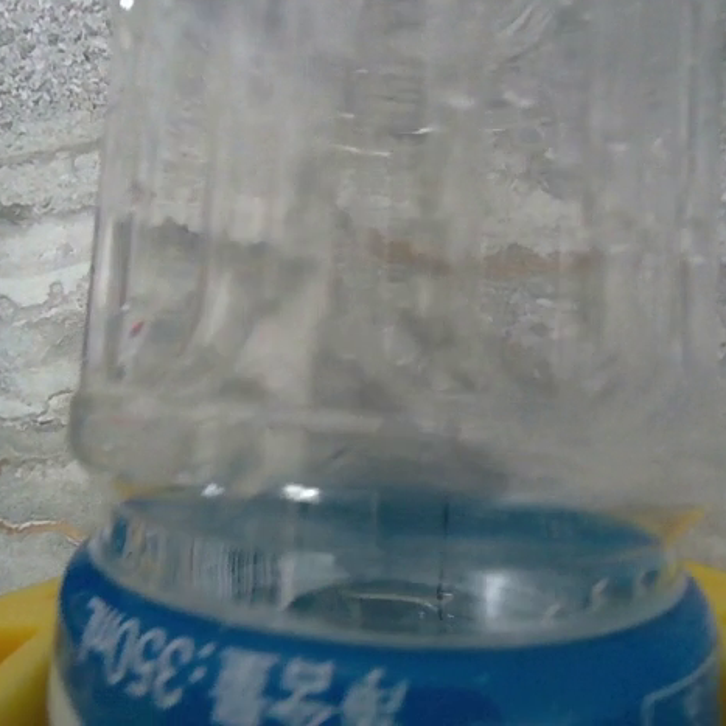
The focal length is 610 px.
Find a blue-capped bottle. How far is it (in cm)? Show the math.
Location: (394, 423)
Opposite edges: (84, 352), (715, 353)
Span in pixels = sqrt((715 - 84)**2 + (353 - 352)**2) = 631 px
True span ~ 10.5 cm
Distance from the camera = focal length * true span / span in pixels = 610 * 10.5 / 631 = 10.2 cm
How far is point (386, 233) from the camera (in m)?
0.102
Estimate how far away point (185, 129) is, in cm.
10.7
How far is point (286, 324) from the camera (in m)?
0.103
